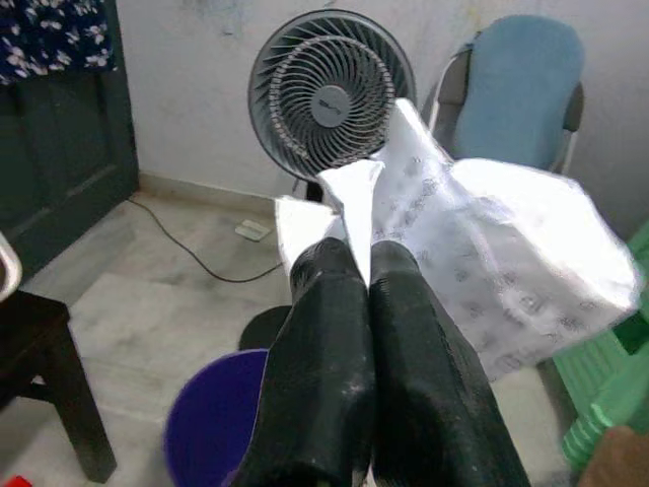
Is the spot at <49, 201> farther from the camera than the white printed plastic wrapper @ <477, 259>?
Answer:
yes
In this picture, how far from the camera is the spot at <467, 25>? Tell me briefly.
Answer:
Estimated at 1.153 m.
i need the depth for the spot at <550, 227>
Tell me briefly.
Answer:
Around 0.089 m.
